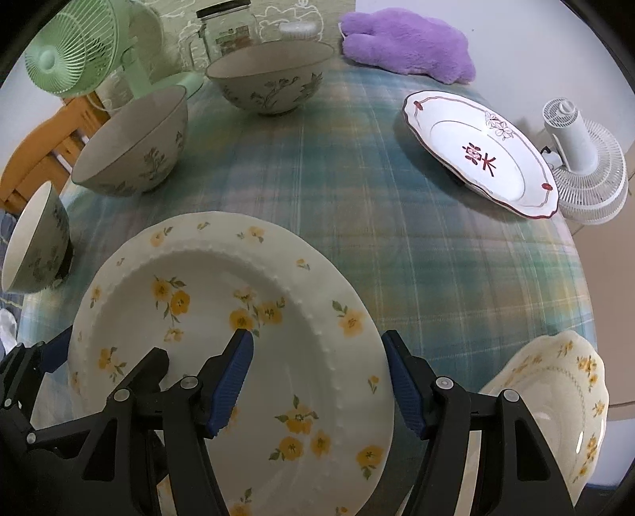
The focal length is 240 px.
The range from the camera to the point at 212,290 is thirteen centimetres.
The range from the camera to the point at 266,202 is seventeen centimetres.
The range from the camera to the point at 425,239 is sixteen centimetres.
